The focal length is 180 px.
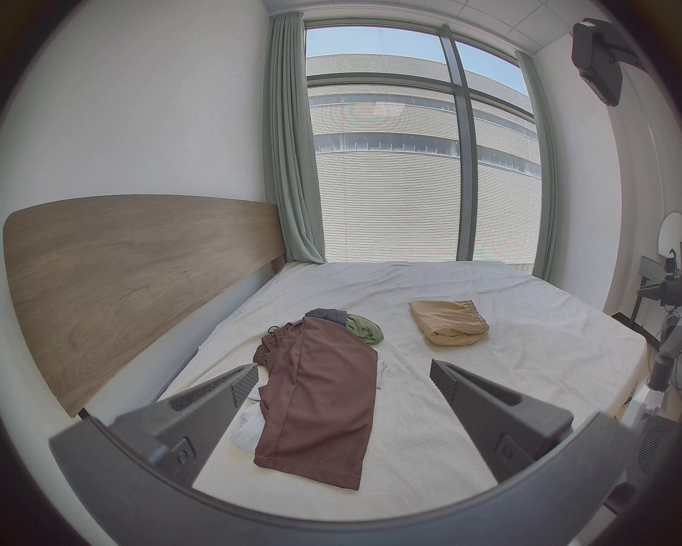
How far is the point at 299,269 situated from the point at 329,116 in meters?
1.295

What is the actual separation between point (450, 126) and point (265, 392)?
2209 mm

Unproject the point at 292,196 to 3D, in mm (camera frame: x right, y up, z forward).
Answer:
(-351, 561, 1266)

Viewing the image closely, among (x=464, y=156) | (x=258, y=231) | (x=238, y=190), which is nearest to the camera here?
(x=238, y=190)

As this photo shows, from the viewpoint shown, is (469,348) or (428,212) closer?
(469,348)

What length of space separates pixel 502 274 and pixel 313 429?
1.480 meters

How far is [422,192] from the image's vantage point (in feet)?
4.736

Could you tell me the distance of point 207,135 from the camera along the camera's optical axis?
1.904 ft

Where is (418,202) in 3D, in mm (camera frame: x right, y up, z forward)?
(675, 616, 1467)

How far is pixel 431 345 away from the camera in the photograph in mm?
502

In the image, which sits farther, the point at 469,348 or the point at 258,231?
the point at 258,231

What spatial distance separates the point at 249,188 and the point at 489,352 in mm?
1382

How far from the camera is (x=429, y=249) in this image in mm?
1584

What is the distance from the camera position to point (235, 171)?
840mm

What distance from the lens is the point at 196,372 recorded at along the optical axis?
14.60 inches

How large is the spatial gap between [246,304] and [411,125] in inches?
72.16

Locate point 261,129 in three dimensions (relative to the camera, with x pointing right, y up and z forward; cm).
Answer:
(-60.1, 109.4, 110.7)

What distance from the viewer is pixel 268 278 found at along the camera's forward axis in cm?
117.5

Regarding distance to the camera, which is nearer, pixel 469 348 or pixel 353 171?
pixel 469 348

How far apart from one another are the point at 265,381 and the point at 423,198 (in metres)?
1.677

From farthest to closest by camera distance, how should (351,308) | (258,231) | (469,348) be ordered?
(258,231) > (351,308) > (469,348)

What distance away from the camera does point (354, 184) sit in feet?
4.603

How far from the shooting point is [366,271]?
49.10 inches
